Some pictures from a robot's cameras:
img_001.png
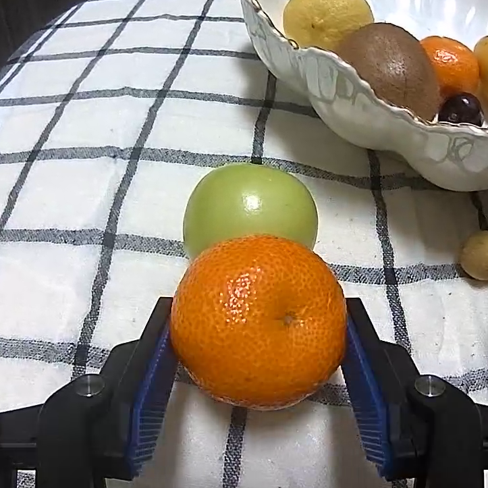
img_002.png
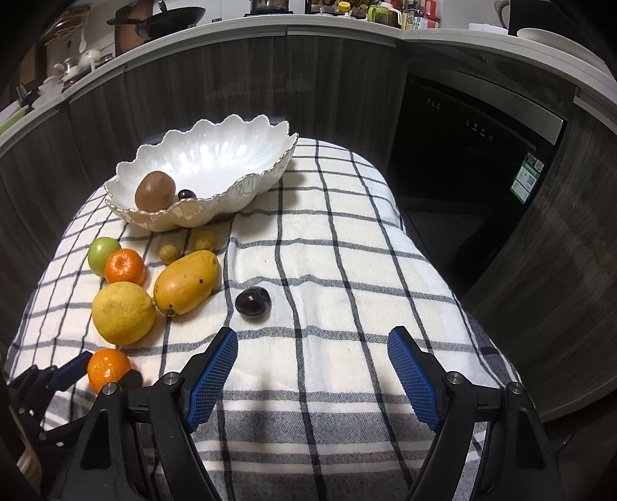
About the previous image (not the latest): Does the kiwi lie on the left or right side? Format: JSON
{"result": "right"}

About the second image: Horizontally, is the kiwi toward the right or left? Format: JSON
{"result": "left"}

